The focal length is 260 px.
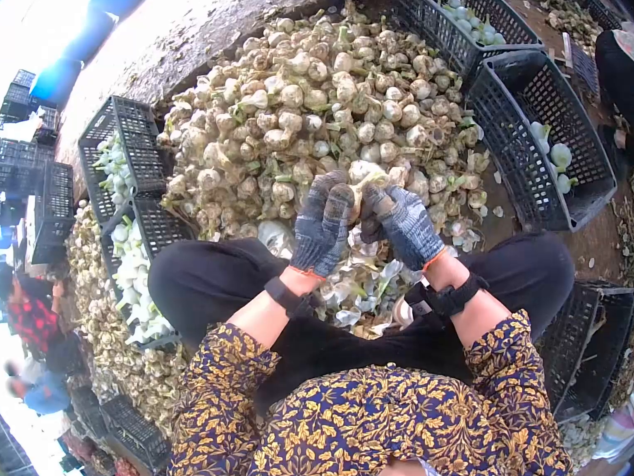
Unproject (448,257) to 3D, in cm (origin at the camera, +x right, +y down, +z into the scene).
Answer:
(15.3, 2.2, 26.8)

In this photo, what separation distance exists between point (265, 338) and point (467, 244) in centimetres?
59.3

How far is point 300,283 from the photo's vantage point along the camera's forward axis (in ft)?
0.992

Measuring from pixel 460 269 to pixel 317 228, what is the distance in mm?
179

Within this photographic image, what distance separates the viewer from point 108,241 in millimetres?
677

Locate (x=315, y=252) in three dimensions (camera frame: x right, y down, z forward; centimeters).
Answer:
(-0.2, 1.7, 30.0)

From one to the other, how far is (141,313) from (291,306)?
2.192ft

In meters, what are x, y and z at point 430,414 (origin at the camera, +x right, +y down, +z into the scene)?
(0.115, 0.176, 0.191)

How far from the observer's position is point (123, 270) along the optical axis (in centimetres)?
64.6

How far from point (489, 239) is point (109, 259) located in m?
1.252

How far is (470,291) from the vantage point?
25.8cm

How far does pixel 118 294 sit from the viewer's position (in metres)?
0.650

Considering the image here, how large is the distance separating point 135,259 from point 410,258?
0.734 meters

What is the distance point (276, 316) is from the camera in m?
0.293

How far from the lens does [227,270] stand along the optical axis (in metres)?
0.354

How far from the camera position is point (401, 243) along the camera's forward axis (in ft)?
0.910

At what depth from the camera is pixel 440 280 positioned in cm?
26.8
